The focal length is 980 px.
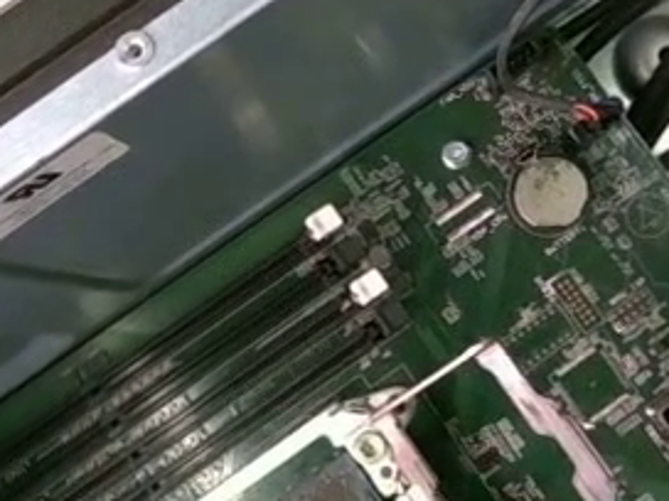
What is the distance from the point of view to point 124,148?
16.9cm

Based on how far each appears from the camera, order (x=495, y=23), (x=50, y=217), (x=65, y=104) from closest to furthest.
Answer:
(x=65, y=104) < (x=50, y=217) < (x=495, y=23)

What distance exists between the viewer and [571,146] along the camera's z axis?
0.264 m

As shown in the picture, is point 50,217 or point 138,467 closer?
point 50,217

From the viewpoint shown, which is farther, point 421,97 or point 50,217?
point 421,97

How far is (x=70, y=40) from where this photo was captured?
0.410 ft

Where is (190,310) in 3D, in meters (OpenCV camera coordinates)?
(-0.039, 0.016, 0.271)

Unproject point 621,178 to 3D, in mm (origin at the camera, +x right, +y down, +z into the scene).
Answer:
(79, -20, 261)

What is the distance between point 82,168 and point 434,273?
12.3 centimetres

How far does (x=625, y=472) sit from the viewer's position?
255mm

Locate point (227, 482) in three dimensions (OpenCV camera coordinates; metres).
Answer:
(-0.028, 0.062, 0.267)

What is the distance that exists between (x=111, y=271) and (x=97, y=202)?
0.173 ft

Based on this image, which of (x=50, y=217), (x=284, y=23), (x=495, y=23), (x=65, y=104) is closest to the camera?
(x=65, y=104)

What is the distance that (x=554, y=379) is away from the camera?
10.20 inches

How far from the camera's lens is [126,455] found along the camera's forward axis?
27.1cm

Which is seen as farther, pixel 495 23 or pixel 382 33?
pixel 495 23

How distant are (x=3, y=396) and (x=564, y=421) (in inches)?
6.02

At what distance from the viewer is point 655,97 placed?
0.886 ft

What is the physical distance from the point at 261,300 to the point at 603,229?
0.312 ft

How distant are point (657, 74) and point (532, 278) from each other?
0.070 meters

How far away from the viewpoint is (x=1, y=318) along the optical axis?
0.713 feet

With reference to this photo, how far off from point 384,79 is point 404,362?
7.9 cm

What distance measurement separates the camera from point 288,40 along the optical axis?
16.4cm
